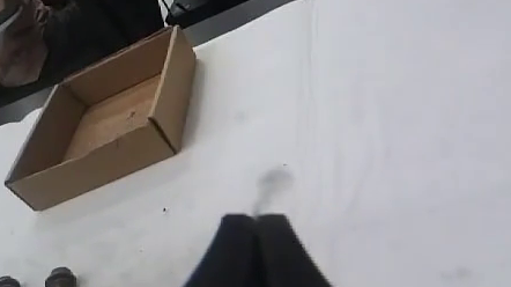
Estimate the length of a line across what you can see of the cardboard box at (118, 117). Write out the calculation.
Physical size: about 17.4 cm
Edges: (12, 169), (192, 81)
Size in pixels = sqrt((192 - 12)^2 + (169 - 81)^2) = 200 px
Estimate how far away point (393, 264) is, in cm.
28.5
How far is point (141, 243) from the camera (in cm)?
39.5
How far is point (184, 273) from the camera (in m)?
0.352
